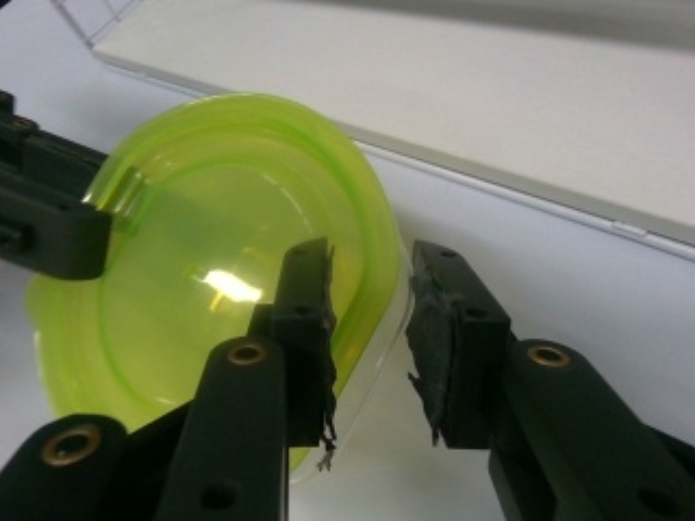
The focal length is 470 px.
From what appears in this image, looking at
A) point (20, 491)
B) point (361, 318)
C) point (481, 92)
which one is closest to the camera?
point (20, 491)

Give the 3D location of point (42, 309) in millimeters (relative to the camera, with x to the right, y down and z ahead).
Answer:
(-82, 13, 121)

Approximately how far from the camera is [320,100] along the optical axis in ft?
0.738

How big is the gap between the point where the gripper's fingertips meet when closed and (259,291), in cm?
2.5

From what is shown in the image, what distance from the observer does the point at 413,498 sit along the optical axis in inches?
5.57

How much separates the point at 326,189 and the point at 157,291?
55 mm

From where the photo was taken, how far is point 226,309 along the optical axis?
120mm

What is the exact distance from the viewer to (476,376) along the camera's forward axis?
77mm

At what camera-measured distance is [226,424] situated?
0.054 meters

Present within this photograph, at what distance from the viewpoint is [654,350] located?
0.486ft

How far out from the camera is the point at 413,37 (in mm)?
232

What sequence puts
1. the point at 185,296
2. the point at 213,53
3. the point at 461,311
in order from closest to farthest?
the point at 461,311 → the point at 185,296 → the point at 213,53

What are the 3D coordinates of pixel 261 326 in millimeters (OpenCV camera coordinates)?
(-15, 12, 83)

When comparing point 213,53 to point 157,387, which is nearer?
point 157,387

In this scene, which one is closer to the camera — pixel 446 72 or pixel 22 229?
pixel 22 229

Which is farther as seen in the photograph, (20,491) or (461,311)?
(461,311)

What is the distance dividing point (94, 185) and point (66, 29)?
330 mm

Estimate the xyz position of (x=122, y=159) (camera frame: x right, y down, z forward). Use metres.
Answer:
(-0.063, -0.028, 0.129)

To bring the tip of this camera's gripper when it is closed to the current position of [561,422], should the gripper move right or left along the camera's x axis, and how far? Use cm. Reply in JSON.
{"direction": "right", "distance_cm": 2.3}

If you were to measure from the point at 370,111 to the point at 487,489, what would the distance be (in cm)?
15.6

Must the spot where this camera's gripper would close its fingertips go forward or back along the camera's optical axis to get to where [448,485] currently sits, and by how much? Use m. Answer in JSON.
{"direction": "forward", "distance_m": 0.029}

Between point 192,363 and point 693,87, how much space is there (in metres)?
0.197

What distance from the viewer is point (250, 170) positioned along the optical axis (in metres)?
0.126

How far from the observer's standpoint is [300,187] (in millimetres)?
118

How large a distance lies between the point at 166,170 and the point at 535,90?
0.149 meters

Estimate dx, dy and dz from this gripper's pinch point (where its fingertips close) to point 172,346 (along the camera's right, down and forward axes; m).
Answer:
(-0.050, 0.014, 0.011)

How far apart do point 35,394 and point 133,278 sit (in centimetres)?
10.8
